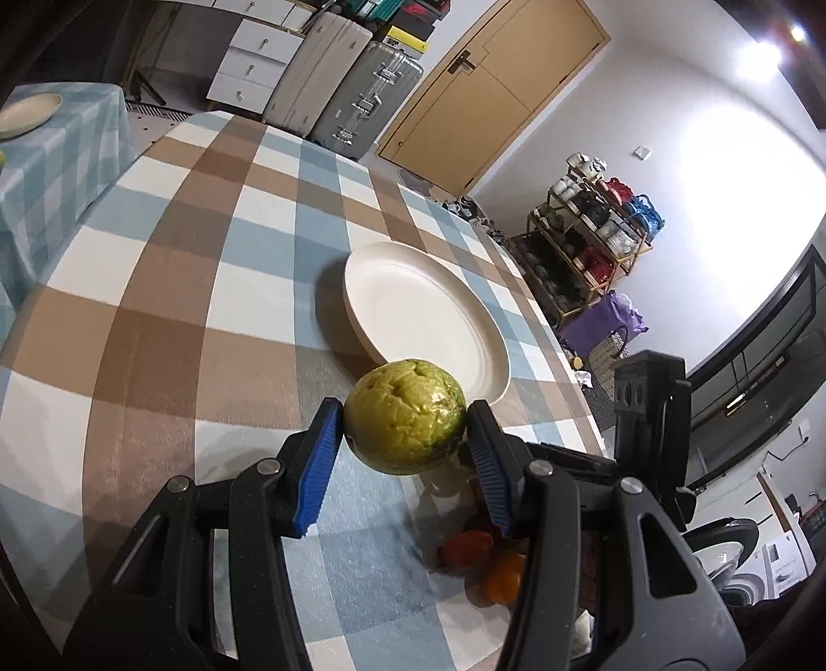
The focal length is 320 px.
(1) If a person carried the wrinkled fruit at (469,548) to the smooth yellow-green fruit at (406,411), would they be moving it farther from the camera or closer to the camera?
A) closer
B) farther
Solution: A)
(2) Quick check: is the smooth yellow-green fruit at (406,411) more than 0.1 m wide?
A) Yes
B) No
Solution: B)
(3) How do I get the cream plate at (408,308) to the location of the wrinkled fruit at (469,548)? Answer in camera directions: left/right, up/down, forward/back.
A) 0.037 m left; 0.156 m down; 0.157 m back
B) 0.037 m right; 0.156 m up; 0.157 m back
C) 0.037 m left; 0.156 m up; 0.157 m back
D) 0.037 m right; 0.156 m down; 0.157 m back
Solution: D)
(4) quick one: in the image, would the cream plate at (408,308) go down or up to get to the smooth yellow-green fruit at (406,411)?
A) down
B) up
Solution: A)
